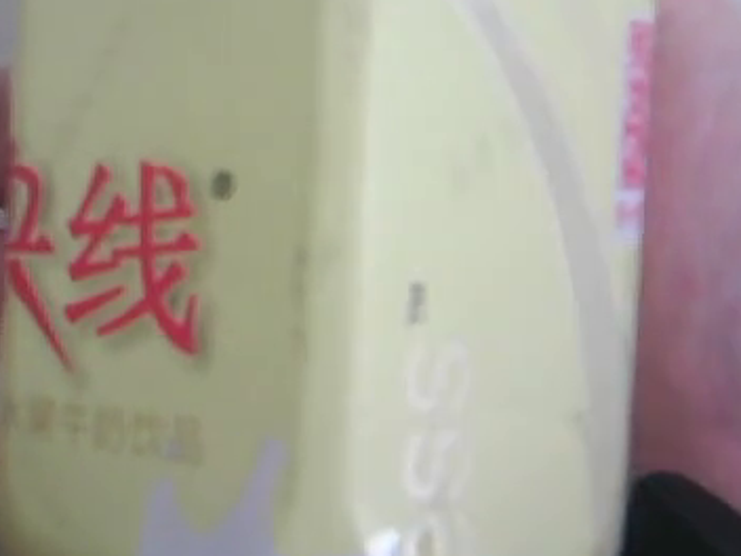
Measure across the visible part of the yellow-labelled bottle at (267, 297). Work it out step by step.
Real size ~ 5.6 cm
Endpoints: (7, 286), (634, 313)
Apparent size = sqrt((634 - 7)**2 + (313 - 286)**2) = 628 px
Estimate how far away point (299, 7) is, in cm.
7.7
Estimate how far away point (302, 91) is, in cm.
7.7
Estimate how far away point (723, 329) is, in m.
0.123
